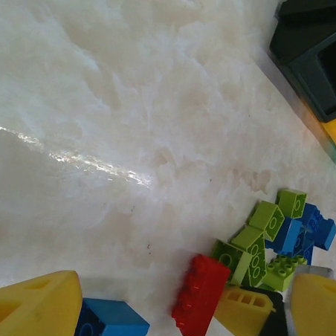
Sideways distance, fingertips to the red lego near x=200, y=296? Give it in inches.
Right by 0.5 in

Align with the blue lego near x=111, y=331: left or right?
Left

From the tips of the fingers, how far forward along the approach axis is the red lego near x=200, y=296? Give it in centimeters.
Around 11.1 cm

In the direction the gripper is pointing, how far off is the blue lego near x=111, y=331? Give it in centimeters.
Around 4.7 cm

